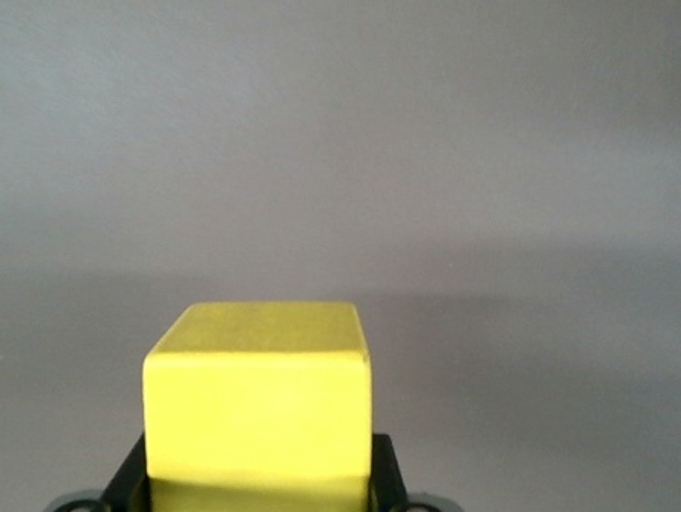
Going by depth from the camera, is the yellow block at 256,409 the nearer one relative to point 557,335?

yes

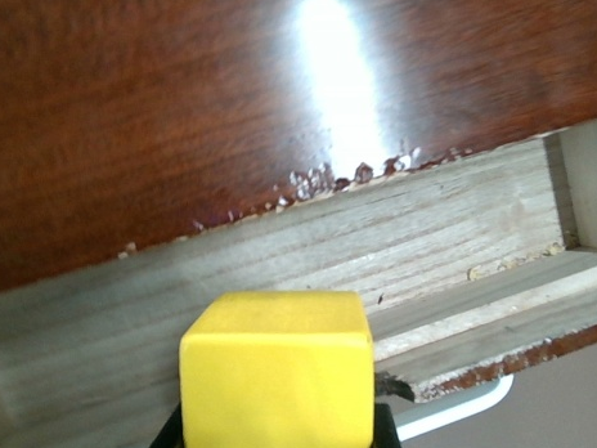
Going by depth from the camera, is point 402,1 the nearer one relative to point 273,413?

no

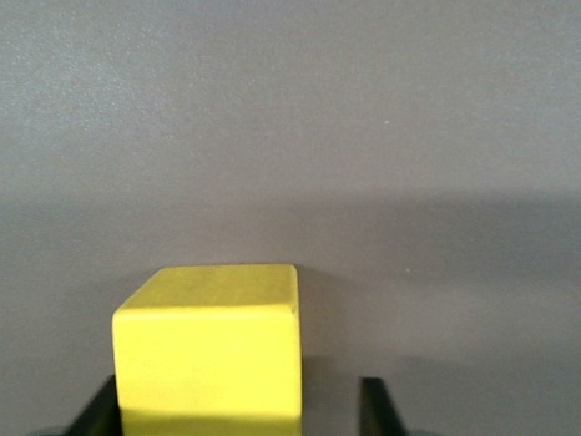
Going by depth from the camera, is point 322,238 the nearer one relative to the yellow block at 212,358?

no

